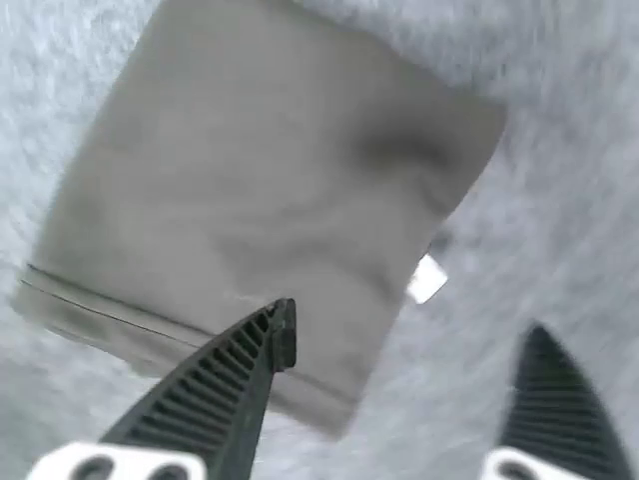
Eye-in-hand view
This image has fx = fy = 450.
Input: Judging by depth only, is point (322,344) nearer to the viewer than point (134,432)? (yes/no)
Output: no
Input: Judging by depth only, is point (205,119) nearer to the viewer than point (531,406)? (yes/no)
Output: no
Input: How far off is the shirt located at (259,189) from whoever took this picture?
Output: approximately 8 inches
